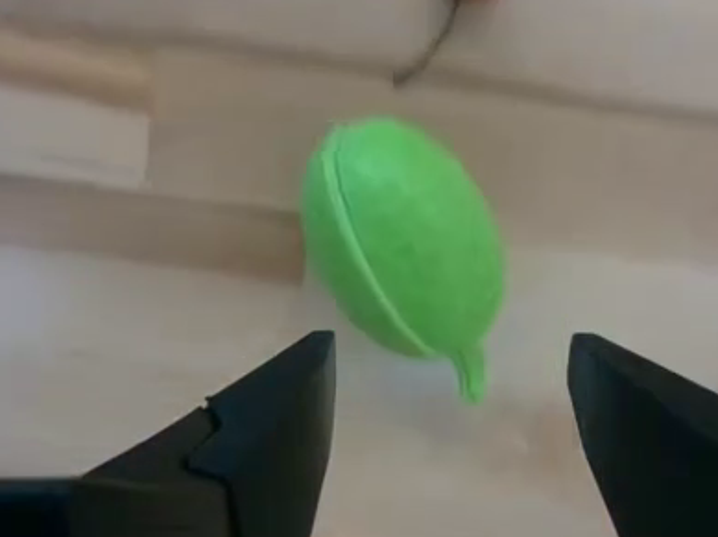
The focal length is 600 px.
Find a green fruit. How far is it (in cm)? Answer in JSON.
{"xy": [405, 238], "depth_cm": 14.7}
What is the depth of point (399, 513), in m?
0.20
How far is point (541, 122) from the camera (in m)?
0.19
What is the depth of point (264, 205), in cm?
18.8
